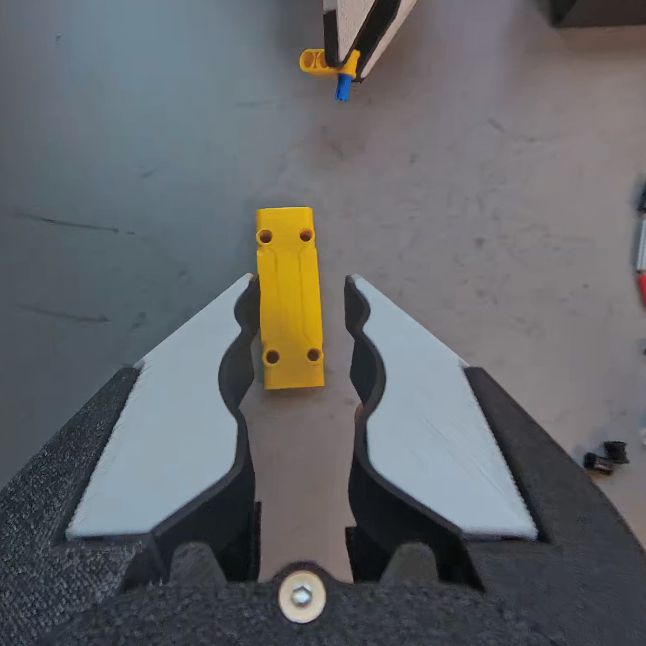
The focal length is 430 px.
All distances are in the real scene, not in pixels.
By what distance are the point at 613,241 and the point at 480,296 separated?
0.217 feet

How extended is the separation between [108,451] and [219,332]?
0.126 ft

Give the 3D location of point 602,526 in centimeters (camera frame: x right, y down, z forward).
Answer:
(4.1, 3.0, 6.5)

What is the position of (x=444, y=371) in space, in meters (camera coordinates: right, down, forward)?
(0.026, 0.011, 0.094)

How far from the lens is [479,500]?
0.223ft

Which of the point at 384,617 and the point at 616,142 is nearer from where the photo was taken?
the point at 384,617

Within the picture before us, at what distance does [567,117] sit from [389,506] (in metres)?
0.20

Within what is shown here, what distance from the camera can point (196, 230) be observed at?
0.573 feet

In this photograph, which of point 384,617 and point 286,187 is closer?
point 384,617

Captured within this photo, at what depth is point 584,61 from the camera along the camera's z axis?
0.20 meters

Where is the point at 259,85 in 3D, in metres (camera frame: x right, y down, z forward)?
(-0.028, -0.104, 0.185)

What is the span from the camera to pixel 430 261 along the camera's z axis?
18.3cm

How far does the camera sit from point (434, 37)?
7.74 inches

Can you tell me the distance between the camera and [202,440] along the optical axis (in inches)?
2.99

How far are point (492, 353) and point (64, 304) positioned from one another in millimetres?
176

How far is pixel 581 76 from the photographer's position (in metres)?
0.20

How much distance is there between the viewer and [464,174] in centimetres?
18.9

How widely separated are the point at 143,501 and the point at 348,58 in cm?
15.1

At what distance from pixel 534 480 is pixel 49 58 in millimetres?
231

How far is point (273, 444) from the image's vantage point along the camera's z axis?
0.17 meters
